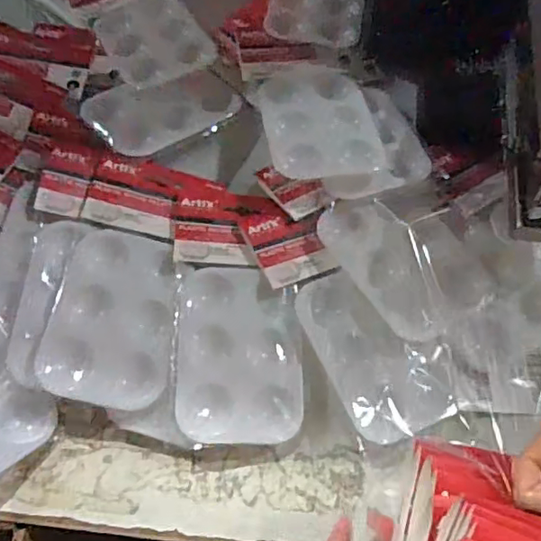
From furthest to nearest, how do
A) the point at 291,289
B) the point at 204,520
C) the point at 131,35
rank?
the point at 131,35 > the point at 291,289 > the point at 204,520

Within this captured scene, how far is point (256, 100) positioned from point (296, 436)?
0.905 ft

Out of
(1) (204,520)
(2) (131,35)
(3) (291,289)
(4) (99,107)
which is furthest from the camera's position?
(2) (131,35)

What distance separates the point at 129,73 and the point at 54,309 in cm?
22.4

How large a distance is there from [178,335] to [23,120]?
8.58 inches

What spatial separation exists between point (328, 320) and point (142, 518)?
0.18 metres

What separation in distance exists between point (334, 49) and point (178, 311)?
0.905 ft

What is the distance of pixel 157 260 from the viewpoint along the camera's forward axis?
0.42 meters

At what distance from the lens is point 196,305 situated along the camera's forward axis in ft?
1.34

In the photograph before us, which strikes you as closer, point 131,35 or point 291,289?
point 291,289

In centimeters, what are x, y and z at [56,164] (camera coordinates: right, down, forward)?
(-16.5, -8.2, 44.2)

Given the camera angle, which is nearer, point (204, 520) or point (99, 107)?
point (204, 520)

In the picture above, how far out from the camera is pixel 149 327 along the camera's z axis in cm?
40.5

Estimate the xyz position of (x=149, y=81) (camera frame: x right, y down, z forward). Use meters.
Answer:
(-0.103, -0.162, 0.492)

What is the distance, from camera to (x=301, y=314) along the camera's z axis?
41.2cm

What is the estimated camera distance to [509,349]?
0.40 metres

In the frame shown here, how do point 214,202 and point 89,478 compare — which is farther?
point 214,202

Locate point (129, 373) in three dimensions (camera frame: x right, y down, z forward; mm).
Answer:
(-98, 71, 395)

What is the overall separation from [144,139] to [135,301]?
13.7 centimetres

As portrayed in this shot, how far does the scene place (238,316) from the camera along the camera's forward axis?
0.41 meters

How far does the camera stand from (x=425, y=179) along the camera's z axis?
438mm

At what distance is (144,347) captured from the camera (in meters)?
0.40

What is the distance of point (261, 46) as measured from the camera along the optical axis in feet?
1.68
